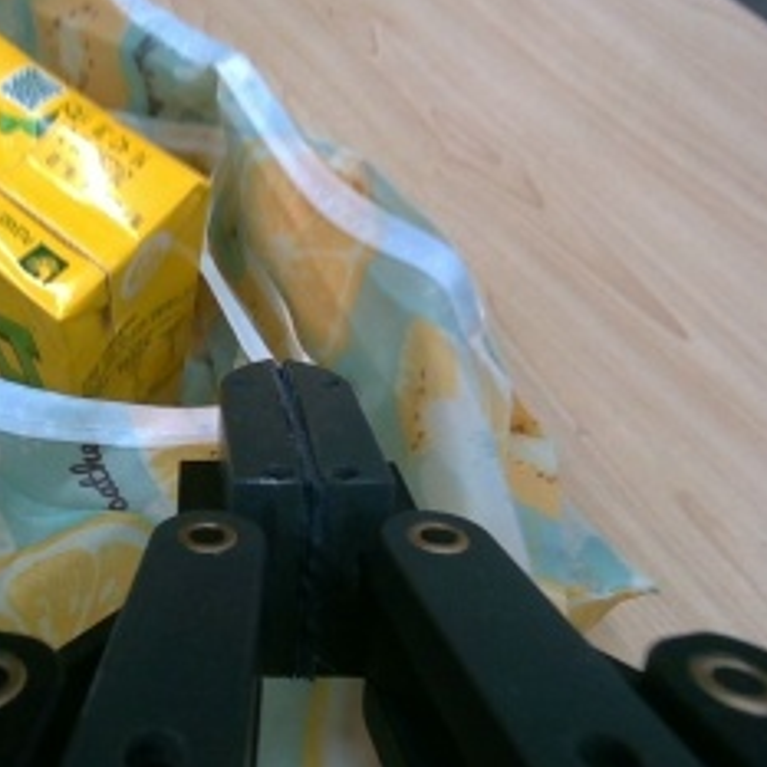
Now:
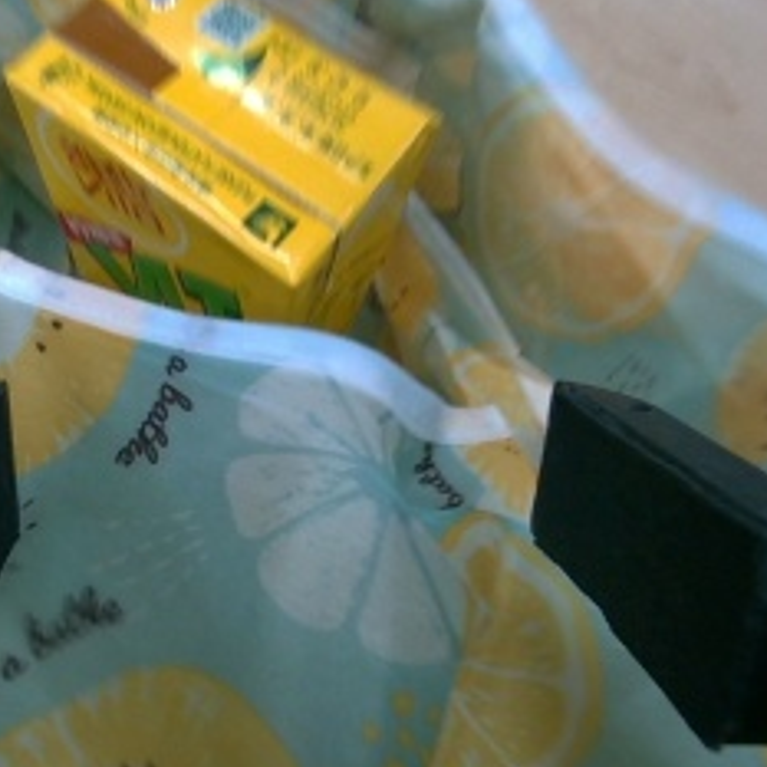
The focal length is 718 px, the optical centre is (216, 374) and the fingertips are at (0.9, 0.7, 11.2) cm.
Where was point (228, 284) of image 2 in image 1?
[21, 322]
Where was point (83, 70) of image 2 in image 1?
out of view
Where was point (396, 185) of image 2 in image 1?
[174, 239]
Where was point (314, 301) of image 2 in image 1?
[109, 341]
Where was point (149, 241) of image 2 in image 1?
out of view
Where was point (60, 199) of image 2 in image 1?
out of view
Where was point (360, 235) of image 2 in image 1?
[142, 281]
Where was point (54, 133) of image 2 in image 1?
out of view
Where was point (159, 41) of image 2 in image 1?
out of view
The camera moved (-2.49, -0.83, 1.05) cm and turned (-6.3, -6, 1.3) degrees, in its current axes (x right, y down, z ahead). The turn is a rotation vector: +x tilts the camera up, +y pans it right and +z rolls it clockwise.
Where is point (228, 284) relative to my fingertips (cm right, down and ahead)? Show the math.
Match in image 1: (21, 322)
Lens distortion: small
Without the rotation = (21, 322) rotated by (6.3, 6, -1.3) degrees = (96, 247)
Parallax in x = 96 - 228 = -132 px
Pixels from centre = 96 - 216 = -120 px
Depth = (focal length * move right - pixels from centre * move ahead) / parallax = (718 * (-2.49) - (-120) * 1.05) / (-132) = (-1787.82 - (-126)) / (-132) = -1661.82 / (-132) = 12.6 cm
Right of the camera = (x - centre x) * depth / focal length = (228 - 216) * 12.6 / 718 = 0.2 cm
Down from the camera = (y - centre y) * depth / focal length = (284 - 374) * 12.6 / 718 = -1.6 cm
From the fingertips = (right, down, depth) - fingertips = (0.2, -1.6, 12.6) - (0.9, 0.7, 11.2) = (-0.7, -2.3, 1.4) cm
If I closed now, would that point be between the fingertips? no
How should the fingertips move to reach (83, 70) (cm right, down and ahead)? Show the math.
Match in image 1: out of view, so can't triangulate
Depth by eye ~ 11.8 cm
Right of the camera = (x - centre x) * depth / focal length = (83 - 216) * 11.8 / 718 = -2.2 cm
Down from the camera = (y - centre y) * depth / focal length = (70 - 374) * 11.8 / 718 = -5.0 cm
From the fingertips = (right, down, depth) - fingertips = (-2.2, -5.0, 11.8) - (0.9, 0.7, 11.2) = (-3.1, -5.7, 0.6) cm
If I closed now, would that point be between the fingertips? no
